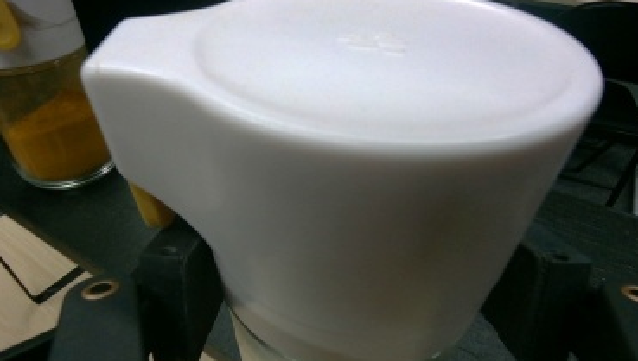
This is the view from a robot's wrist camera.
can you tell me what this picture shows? a close-up of a container with a big white lid between black gripper fingers, with a glass jar of orange-yellow powder off to the left.
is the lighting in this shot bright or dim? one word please dim
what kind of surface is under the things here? they seem to be over a dark tabletop, with a pale wood-look area at the lower left.
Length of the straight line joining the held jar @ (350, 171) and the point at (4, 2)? 17.8 cm
